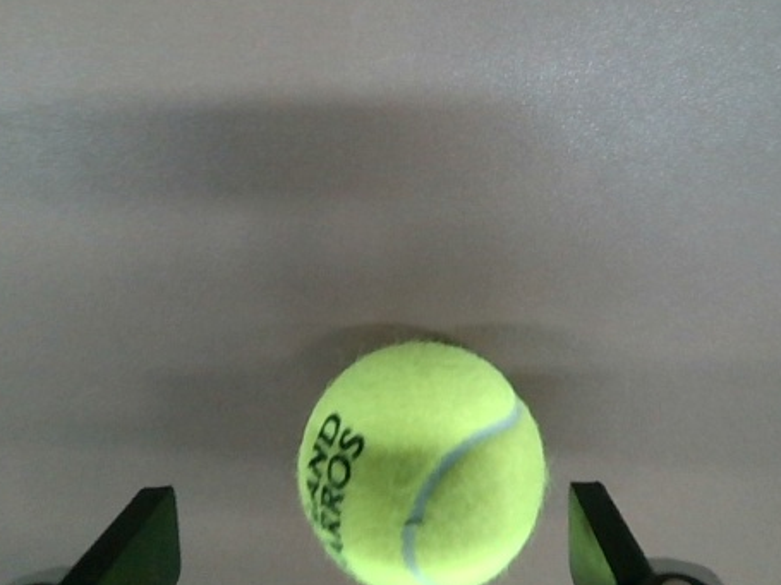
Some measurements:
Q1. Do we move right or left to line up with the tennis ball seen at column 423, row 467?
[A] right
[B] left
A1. A

